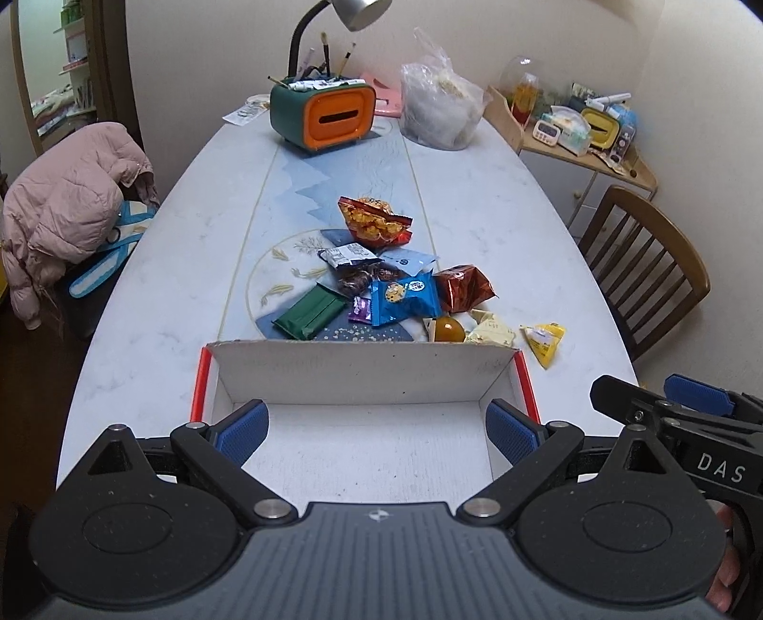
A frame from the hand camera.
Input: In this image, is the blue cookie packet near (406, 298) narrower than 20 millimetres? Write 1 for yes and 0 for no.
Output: 0
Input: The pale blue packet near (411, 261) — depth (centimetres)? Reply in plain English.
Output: From where the picture was taken, the pale blue packet near (411, 261) is about 47.8 centimetres away.
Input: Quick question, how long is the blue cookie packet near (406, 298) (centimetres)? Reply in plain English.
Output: The longest measurement of the blue cookie packet near (406, 298) is around 8.3 centimetres.
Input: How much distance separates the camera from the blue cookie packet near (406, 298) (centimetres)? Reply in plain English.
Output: From the lens, the blue cookie packet near (406, 298) is about 43.2 centimetres away.
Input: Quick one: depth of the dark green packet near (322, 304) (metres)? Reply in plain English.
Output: Measured from the camera, the dark green packet near (322, 304) is 0.443 metres away.
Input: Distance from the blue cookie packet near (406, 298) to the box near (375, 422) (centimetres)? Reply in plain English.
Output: The straight-line distance between the box near (375, 422) and the blue cookie packet near (406, 298) is 15.4 centimetres.
